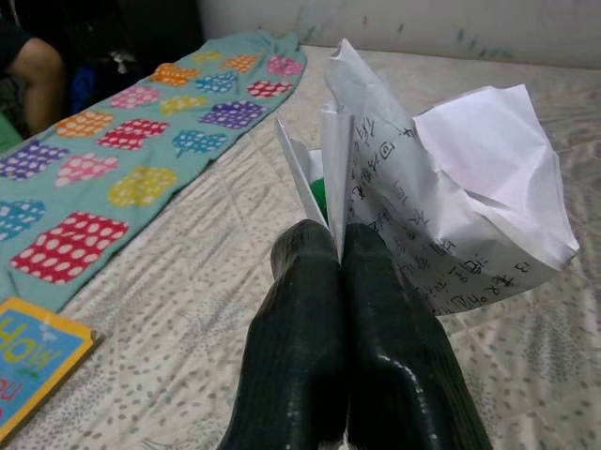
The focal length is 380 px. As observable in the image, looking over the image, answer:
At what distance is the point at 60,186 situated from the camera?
2.463 feet

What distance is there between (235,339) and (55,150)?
2.262 ft

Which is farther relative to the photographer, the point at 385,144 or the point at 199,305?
the point at 199,305

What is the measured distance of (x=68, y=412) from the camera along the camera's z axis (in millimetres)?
408

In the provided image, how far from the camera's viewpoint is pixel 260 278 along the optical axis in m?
0.535

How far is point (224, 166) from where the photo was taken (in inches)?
30.42

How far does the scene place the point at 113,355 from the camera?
0.457 meters

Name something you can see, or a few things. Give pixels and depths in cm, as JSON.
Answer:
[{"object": "crumpled white paper", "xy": [442, 215], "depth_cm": 9.5}]

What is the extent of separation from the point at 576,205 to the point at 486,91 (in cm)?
64.7

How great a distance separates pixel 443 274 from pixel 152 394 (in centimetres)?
41.1

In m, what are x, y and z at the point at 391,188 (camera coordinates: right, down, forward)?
(0.024, -0.009, 0.103)

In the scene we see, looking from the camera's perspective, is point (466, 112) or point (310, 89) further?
point (310, 89)

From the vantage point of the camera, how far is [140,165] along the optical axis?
78.8 centimetres

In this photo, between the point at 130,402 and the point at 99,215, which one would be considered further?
the point at 99,215

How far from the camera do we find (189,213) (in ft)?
2.166

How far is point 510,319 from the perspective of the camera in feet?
1.533

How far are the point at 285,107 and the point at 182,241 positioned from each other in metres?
0.505

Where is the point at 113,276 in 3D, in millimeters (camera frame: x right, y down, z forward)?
(-275, 78, 561)
